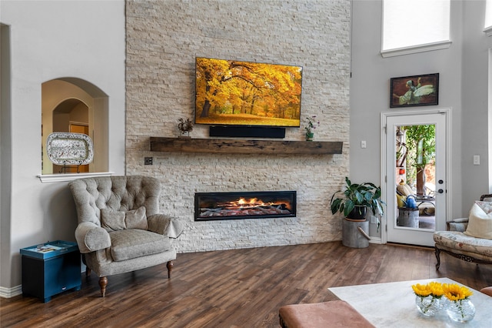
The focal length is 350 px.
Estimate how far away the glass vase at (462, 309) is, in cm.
207.6
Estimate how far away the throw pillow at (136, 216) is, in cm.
404.3
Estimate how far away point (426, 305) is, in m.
2.197
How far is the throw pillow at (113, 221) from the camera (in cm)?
391.6
